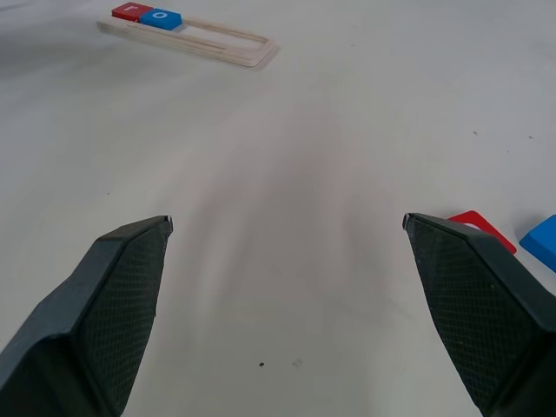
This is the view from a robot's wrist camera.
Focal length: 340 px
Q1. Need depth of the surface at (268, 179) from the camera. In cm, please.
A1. 21.2 centimeters

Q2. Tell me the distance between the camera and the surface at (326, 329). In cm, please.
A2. 14.8 centimeters

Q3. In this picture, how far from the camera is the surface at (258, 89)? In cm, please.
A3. 28.9 centimeters

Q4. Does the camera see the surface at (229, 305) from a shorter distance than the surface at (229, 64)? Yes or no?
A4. Yes

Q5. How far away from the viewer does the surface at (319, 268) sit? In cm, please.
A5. 17.0 centimeters

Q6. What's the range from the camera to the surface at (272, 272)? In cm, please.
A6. 16.8 centimeters

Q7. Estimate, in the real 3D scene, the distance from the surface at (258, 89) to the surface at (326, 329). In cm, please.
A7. 21.1 centimeters

